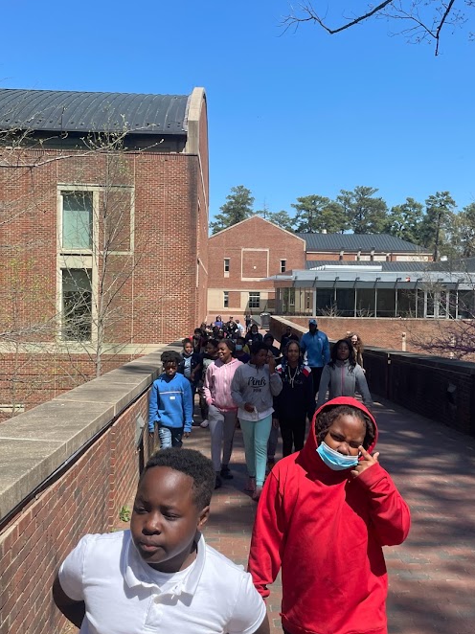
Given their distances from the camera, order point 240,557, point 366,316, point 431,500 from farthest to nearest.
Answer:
point 366,316
point 431,500
point 240,557

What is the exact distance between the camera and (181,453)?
6.86ft

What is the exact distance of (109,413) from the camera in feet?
18.2

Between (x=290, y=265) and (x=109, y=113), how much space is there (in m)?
55.2

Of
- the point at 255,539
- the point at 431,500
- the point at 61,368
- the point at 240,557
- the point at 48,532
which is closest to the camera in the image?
the point at 255,539

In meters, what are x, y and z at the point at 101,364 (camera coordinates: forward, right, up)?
(21.26, -4.06, -1.41)

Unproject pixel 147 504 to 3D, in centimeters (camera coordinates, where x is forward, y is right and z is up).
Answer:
(189, -24, -49)

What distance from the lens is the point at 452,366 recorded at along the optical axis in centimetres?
1283

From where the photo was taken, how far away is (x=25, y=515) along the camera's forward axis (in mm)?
3172

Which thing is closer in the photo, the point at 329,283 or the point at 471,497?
the point at 471,497

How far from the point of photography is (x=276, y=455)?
32.4ft

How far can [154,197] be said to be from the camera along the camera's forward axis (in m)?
22.7

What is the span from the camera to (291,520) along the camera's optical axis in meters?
2.82

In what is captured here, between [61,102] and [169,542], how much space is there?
24.4 meters

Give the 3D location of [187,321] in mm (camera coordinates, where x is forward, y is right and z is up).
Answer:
(22956, -1615, -138)

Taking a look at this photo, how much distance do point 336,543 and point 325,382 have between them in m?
6.20

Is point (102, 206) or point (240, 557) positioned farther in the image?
point (102, 206)

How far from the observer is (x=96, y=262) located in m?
22.2

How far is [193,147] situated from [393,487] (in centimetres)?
2127

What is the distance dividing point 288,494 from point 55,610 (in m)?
1.93

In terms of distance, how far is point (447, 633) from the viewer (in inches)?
178

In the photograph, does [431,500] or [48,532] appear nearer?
[48,532]

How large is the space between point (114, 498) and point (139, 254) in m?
16.8
